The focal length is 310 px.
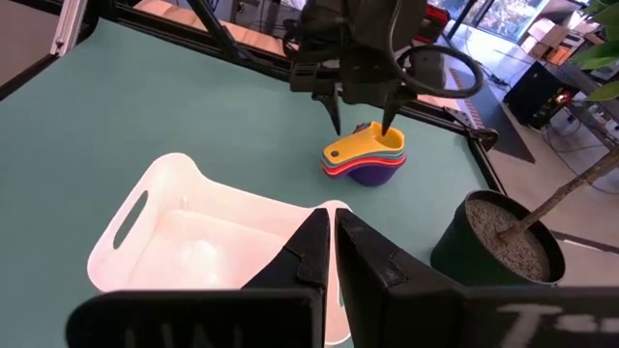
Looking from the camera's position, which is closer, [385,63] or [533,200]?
[385,63]

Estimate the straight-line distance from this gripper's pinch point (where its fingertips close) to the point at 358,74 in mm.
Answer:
244

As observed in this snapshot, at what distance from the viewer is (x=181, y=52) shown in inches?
21.54

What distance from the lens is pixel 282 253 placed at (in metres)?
0.074

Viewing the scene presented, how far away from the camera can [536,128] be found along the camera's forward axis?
2.920m

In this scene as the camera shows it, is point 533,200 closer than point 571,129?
Yes

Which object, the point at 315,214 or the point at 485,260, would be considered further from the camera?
the point at 485,260

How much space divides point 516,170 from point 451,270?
234.6 cm

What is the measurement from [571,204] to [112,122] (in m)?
2.830

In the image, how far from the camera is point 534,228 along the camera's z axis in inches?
14.50

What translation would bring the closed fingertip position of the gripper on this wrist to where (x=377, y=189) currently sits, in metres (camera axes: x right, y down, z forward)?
(0.095, 0.006, 0.353)

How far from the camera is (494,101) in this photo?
3.072 metres

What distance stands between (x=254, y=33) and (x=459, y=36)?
3.904 metres

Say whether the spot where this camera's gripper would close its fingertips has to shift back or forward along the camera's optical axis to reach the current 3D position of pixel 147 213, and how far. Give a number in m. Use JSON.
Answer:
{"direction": "forward", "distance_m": 0.177}

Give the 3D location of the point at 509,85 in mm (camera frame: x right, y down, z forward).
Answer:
(2224, -953, 3411)

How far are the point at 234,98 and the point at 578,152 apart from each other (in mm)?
3418

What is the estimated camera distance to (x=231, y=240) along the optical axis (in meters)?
0.335

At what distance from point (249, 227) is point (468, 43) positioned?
421.6 cm

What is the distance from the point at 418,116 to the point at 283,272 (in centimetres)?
63.3

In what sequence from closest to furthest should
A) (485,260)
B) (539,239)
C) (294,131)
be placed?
(485,260) → (539,239) → (294,131)

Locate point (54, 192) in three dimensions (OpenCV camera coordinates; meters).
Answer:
(-0.249, 0.020, 0.311)

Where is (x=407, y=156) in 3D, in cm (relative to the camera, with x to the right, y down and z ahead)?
(17.8, -2.9, 54.8)

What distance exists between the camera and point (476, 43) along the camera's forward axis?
3.751 meters

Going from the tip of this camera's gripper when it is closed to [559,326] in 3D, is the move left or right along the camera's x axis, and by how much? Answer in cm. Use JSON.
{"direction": "right", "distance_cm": 1.9}

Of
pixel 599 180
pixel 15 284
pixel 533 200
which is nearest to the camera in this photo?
pixel 15 284

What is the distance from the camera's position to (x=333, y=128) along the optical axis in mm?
535

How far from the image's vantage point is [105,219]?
0.308 meters
